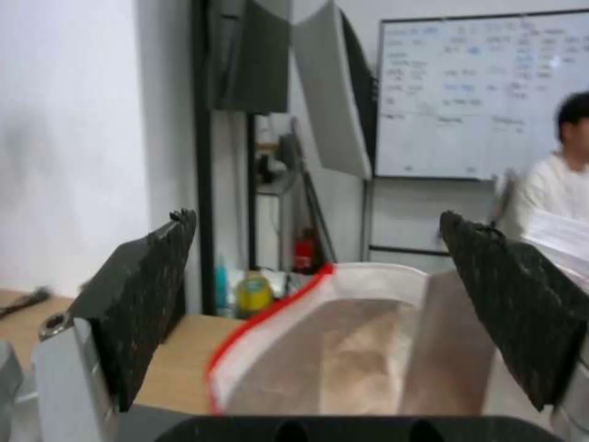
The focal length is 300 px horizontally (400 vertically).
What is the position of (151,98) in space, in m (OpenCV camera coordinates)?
(-0.363, -0.235, 0.756)

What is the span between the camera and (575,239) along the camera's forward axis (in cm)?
26.9

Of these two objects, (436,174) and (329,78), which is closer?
(329,78)

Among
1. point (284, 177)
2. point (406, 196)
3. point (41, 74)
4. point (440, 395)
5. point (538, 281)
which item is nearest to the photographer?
point (538, 281)

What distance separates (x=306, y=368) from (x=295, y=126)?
2692 millimetres

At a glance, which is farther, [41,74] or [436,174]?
[436,174]

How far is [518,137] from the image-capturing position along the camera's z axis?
2.516 meters

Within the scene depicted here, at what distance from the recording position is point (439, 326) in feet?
1.028

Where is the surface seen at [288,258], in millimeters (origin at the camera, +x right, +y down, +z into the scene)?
(-54, 220, 2395)

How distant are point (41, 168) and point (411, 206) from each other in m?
2.735

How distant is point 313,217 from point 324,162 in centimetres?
95.8

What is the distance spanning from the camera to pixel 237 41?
816 millimetres

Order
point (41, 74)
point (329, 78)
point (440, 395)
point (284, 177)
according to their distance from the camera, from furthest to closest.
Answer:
point (284, 177) > point (329, 78) > point (41, 74) > point (440, 395)

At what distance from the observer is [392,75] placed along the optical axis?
2.539 meters

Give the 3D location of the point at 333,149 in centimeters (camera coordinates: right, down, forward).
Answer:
(23.9, -33.4, 184.8)

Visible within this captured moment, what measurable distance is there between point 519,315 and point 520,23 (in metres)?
3.068

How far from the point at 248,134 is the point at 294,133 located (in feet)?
4.960

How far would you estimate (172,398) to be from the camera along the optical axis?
1.846ft

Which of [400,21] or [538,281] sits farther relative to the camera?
[400,21]

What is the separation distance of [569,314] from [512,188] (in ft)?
7.191

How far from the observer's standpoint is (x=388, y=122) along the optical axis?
2619mm

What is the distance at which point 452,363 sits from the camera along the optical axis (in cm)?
33.4

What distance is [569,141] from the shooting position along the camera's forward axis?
5.396 feet
